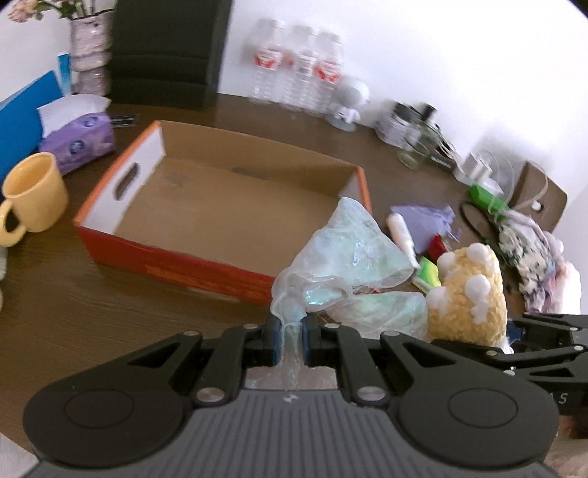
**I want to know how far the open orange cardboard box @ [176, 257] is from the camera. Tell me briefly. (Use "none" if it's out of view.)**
Its depth is about 247 mm.

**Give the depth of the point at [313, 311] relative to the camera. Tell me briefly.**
137 mm or so.

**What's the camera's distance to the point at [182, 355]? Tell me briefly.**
The camera is 74 mm from the point at [182, 355].

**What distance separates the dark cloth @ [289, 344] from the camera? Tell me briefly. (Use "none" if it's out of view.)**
none

